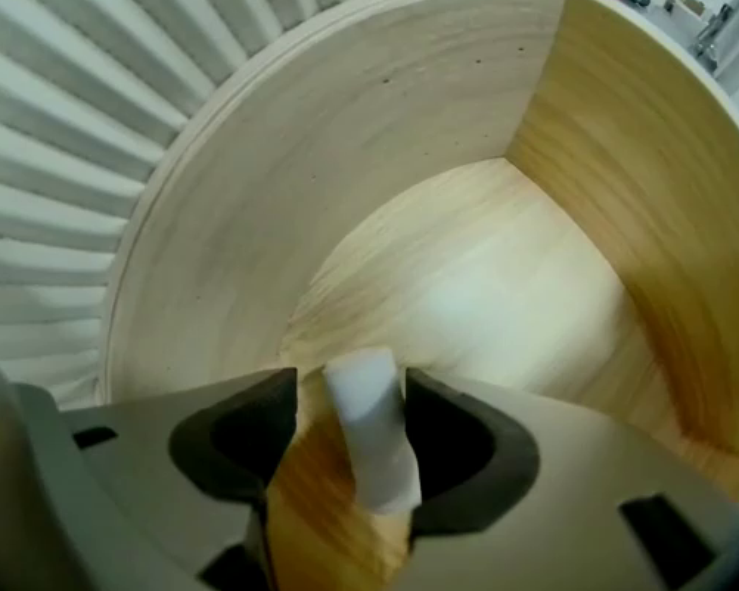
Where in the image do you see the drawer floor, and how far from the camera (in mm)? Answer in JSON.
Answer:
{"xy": [469, 271], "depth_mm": 115}

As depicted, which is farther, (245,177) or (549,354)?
(549,354)

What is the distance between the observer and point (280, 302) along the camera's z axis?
0.12m

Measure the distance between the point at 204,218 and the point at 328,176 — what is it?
0.159 feet

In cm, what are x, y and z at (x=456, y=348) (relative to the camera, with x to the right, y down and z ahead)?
(4.6, 2.8, 11.5)

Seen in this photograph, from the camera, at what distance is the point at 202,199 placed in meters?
0.05

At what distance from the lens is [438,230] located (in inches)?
4.67

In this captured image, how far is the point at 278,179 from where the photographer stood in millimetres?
62

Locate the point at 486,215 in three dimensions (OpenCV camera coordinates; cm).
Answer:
(6.6, -4.3, 11.3)

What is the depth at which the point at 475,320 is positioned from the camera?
0.11 m

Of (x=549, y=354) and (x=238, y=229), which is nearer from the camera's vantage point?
(x=238, y=229)

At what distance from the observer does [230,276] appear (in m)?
0.07

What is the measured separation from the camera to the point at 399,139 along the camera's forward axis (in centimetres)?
7.9

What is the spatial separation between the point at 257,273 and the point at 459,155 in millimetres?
121

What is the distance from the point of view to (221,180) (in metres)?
0.05

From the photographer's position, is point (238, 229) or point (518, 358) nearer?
point (238, 229)

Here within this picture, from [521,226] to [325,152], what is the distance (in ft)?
0.36

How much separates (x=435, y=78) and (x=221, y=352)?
0.15 m
